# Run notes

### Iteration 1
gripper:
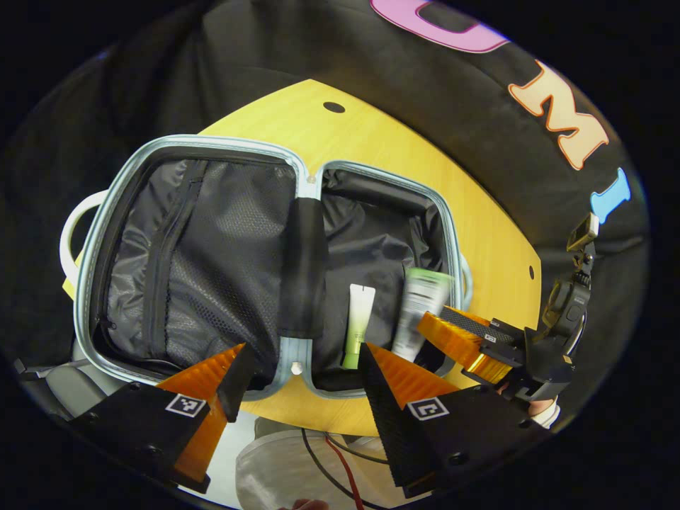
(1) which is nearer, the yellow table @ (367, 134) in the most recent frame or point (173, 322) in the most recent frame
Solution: point (173, 322) in the most recent frame

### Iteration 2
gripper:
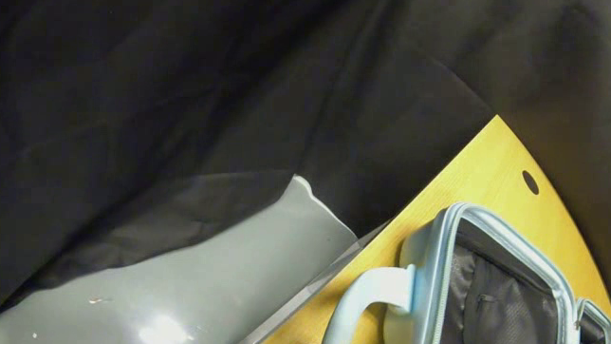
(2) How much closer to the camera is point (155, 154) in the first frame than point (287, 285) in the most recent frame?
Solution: 66.1 centimetres
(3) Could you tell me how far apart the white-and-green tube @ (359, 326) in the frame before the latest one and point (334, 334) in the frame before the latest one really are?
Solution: 3.5 centimetres
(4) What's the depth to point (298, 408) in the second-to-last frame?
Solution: 23.5 centimetres
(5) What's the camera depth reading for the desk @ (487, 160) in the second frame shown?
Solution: 43.5 centimetres
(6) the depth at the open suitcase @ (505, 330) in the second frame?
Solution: 18.4 centimetres
